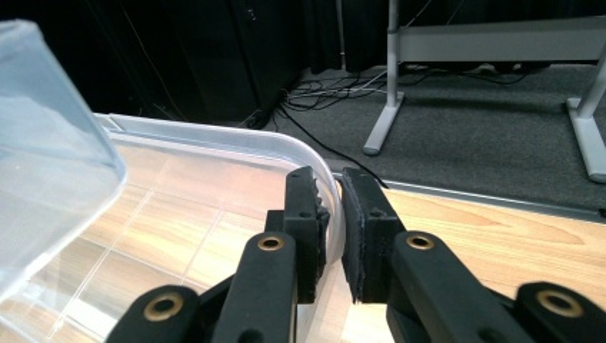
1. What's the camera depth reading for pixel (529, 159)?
about 117.2 centimeters
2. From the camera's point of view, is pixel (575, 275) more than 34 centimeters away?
no
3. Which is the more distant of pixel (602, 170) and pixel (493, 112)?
pixel (493, 112)
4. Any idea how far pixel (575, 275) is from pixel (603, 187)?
about 115.7 centimeters
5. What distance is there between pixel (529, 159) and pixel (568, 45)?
about 43.4 centimeters
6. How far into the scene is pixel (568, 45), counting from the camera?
about 113.3 centimeters
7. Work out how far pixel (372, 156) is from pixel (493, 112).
about 61.8 centimeters
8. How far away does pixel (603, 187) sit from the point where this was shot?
about 102.1 centimeters
